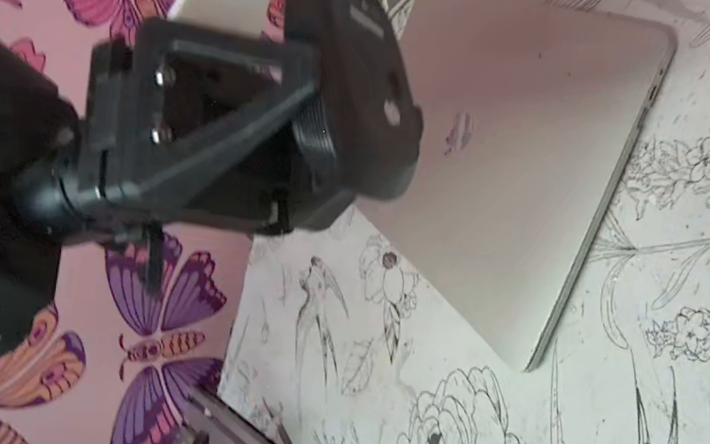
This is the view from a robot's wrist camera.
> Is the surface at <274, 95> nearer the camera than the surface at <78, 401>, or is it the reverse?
the surface at <274, 95>
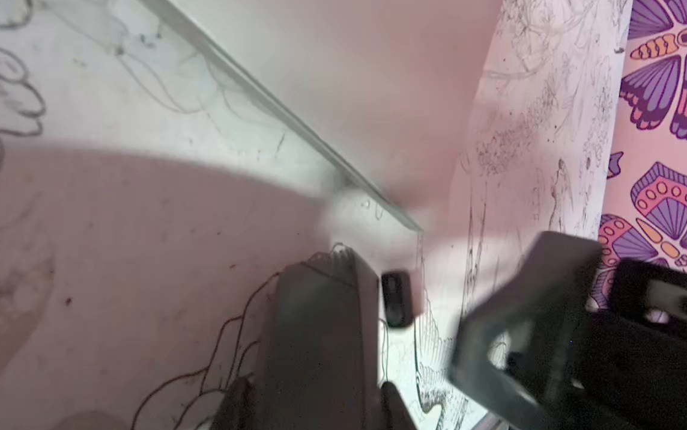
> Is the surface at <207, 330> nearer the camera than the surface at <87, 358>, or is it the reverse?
the surface at <87, 358>
